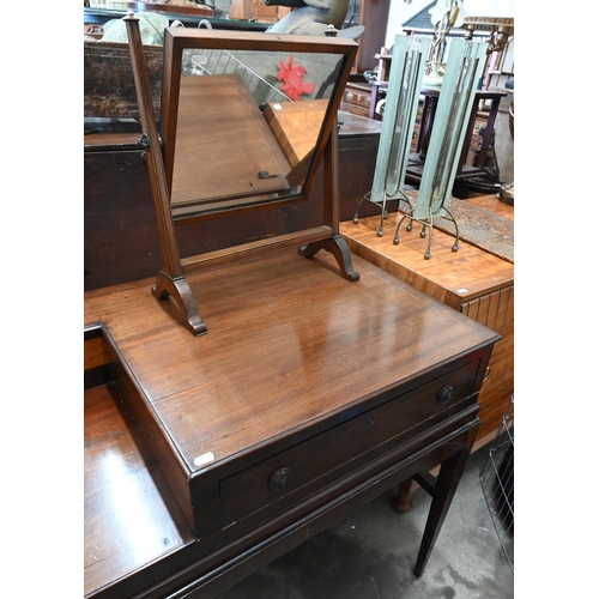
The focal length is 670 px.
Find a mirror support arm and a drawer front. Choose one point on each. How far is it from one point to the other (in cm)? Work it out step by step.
Mirror support arm: at (159, 193), depth: about 104.9 cm
Drawer front: at (340, 447), depth: about 101.8 cm
Difference in the image plane: about 47.8 cm
Depth difference = 104.9 - 101.8 = 3.1 cm
Total distance = sqrt(difference in the image plane^2 + depth difference^2) = sqrt(47.8^2 + 3.1^2) = 47.9 cm
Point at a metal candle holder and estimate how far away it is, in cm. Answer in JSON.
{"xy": [446, 140], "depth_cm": 133.7}
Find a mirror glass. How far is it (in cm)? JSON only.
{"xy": [246, 123], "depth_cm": 113.2}
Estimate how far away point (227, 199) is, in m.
1.144
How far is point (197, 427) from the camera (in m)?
0.913
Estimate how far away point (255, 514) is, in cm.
96.2
